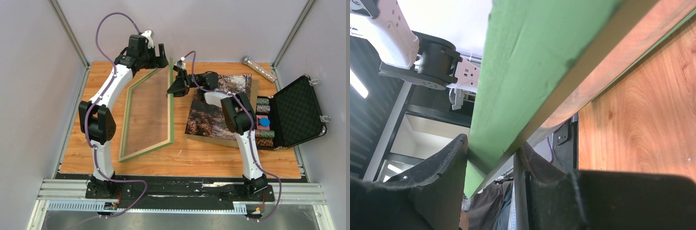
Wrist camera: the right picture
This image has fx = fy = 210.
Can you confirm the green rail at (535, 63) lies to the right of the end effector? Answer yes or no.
Yes

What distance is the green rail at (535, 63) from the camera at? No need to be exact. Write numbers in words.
Six centimetres

